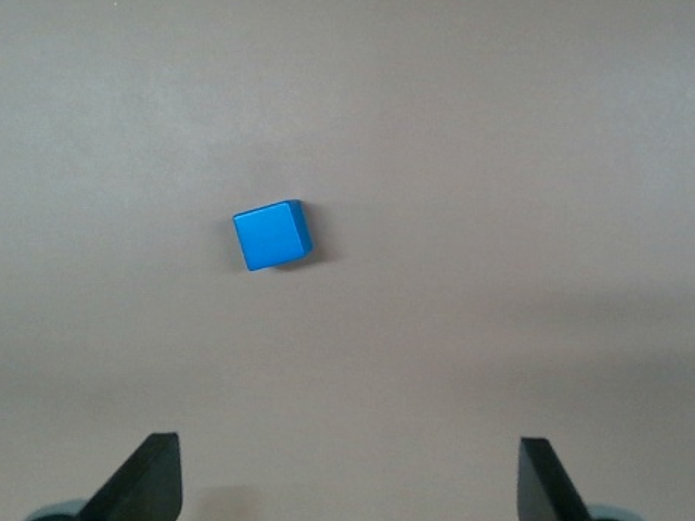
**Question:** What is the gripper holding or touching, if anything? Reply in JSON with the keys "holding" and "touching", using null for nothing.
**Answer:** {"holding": null, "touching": null}

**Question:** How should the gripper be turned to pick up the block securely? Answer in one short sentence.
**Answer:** Rotate the gripper slightly so its fingers line up with two opposite sides of the block, then close them gently.

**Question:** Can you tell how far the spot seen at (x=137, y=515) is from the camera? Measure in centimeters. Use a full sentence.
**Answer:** The distance from the camera to the spot seen at (x=137, y=515) is 13.0 cm.

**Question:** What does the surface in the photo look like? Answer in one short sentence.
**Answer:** It is a plain, smooth, greyish-beige surface with soft shadows and almost nothing on it.

